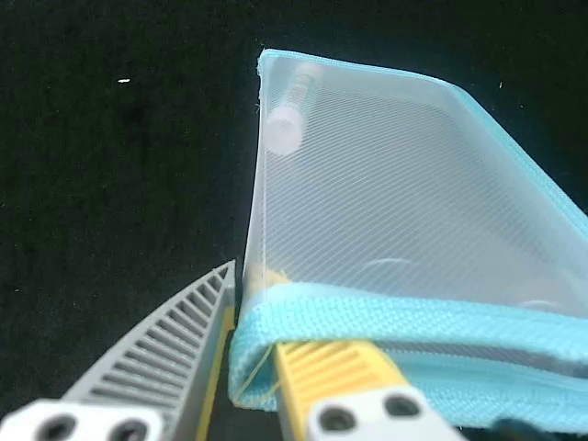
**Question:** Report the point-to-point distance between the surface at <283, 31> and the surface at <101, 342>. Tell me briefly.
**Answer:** It's about 0.23 metres.

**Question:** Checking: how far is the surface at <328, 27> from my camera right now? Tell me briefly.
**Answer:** Its depth is about 0.28 metres.

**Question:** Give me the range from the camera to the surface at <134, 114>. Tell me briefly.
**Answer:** Around 0.27 metres.

